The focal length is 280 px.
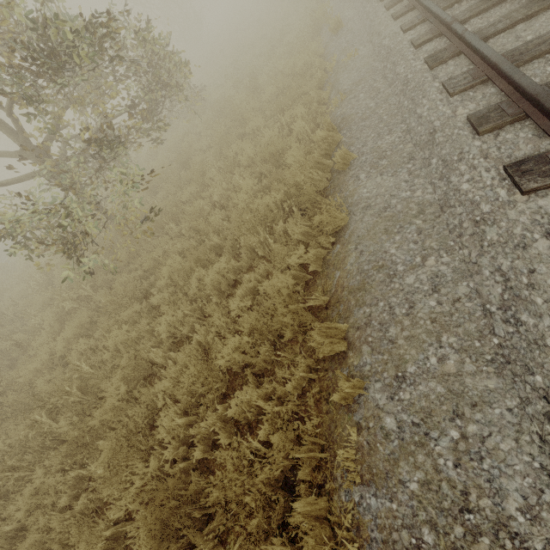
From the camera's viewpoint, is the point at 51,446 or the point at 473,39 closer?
the point at 473,39

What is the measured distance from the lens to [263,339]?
3.59 metres

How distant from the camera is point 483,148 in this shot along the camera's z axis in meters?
2.87

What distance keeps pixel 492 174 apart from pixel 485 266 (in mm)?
1015

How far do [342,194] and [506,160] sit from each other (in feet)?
6.15

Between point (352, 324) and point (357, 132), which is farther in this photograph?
point (357, 132)

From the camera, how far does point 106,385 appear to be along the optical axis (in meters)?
4.32

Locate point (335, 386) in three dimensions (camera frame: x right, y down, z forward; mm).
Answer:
(611, 1123, 2775)

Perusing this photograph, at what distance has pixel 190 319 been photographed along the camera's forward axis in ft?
14.8

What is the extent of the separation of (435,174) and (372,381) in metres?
2.42

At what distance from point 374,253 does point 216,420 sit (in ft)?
8.44

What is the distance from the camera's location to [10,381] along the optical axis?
223 inches

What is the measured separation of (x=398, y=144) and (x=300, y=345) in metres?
3.08

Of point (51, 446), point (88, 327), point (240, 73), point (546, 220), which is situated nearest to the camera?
point (546, 220)

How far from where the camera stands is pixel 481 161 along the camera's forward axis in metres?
2.79

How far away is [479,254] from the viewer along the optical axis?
7.77ft

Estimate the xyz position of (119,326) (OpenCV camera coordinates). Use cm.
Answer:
(-290, 97, 511)

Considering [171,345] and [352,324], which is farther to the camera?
[171,345]

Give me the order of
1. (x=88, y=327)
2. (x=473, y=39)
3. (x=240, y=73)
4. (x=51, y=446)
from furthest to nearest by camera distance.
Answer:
(x=240, y=73) > (x=88, y=327) > (x=51, y=446) > (x=473, y=39)

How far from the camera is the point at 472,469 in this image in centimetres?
170

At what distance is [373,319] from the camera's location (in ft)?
8.59

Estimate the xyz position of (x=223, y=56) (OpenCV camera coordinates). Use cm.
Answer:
(-354, -1489, 1872)

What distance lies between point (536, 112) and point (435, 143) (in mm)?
907
